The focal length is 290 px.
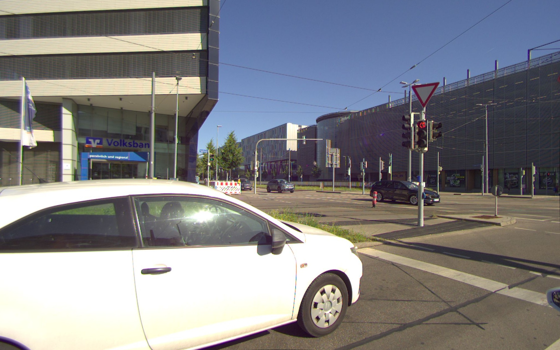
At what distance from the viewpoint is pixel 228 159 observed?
117 ft

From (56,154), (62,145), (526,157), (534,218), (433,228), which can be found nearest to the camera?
(433,228)

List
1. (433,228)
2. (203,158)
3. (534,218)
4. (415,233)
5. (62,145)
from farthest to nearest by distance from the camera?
(203,158) → (62,145) → (534,218) → (433,228) → (415,233)

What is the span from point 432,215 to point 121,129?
3112 centimetres

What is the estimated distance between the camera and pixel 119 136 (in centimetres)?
3050

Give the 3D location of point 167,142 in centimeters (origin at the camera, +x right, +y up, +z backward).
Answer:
(-1314, 381, -3293)

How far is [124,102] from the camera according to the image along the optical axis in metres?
28.6

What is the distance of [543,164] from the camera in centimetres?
5054

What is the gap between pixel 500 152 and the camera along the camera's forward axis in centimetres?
5615

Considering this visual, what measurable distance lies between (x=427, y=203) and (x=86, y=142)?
31232 millimetres

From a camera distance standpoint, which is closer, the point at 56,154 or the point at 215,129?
the point at 56,154

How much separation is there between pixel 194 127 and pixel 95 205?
101 ft

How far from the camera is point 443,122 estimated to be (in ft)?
217

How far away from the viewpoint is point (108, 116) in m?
30.4

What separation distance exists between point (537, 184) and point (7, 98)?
7599 cm

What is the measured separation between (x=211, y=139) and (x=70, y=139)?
19.8m

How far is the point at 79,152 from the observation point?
2667 cm

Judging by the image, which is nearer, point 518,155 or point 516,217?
point 516,217

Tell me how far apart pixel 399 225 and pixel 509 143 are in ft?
202

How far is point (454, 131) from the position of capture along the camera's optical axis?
2523 inches

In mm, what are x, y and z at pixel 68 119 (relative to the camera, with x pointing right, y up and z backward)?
(-19939, 5214, -26877)

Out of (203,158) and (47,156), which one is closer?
(47,156)

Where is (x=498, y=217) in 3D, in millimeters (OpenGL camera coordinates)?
(7494, -1353, -9944)
